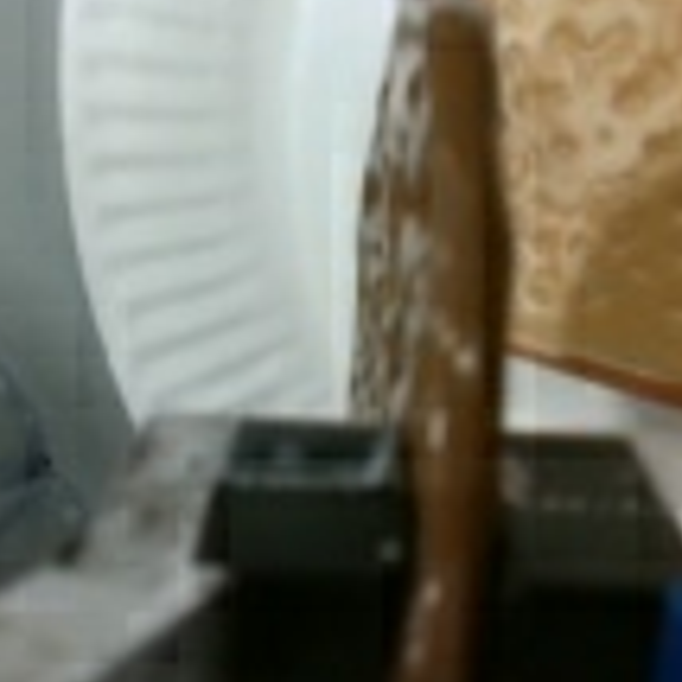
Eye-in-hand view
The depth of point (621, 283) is 129 mm.
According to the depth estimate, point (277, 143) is 180 mm from the camera.
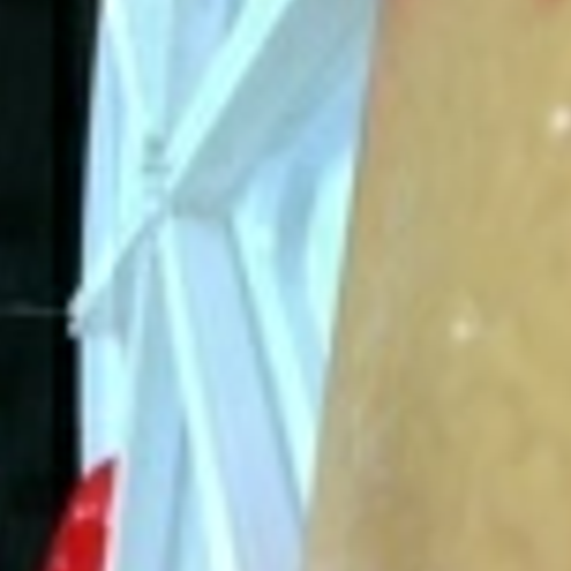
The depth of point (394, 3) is 113 mm.
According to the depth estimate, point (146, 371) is 201 mm from the camera.
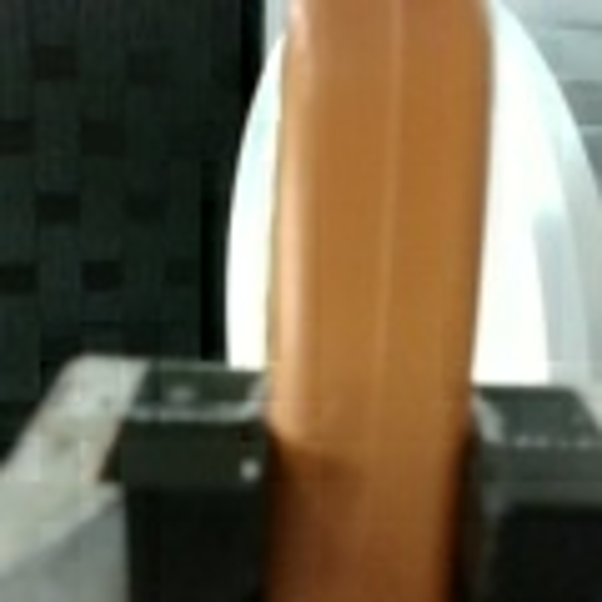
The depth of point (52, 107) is 645 mm.
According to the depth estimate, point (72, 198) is 672 mm from the camera.
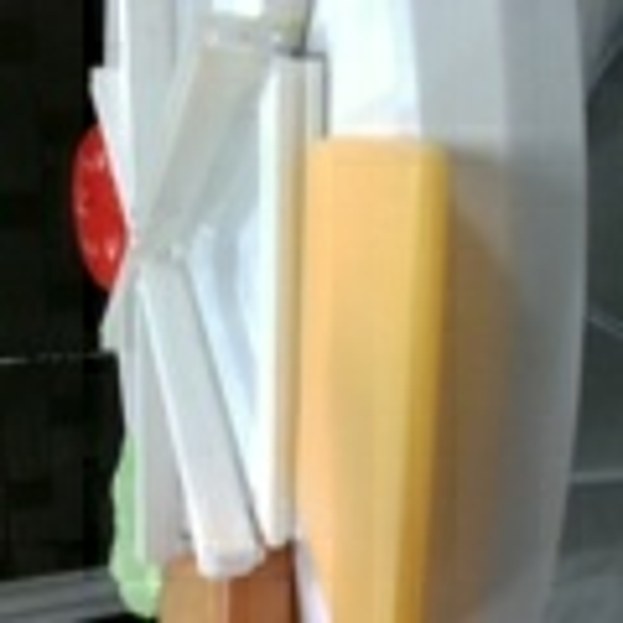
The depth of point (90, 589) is 541 mm.
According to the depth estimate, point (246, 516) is 149 mm from the camera.
